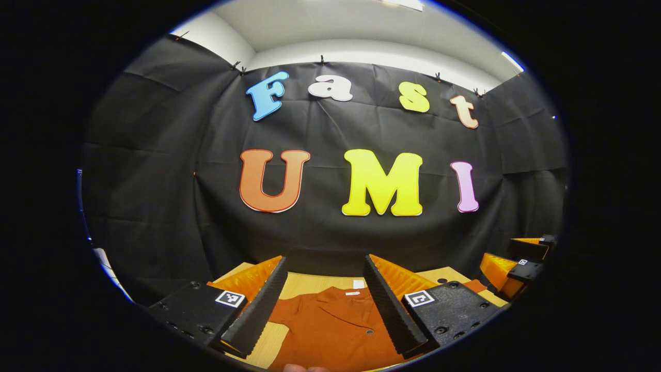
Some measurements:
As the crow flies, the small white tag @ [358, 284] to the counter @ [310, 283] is 21.4 centimetres.
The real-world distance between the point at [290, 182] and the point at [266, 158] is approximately 16.7 centimetres.
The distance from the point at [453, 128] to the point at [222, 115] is 123.8 centimetres.
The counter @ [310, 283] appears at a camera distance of 60.6 centimetres.
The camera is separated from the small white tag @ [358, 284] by 61.3 centimetres.
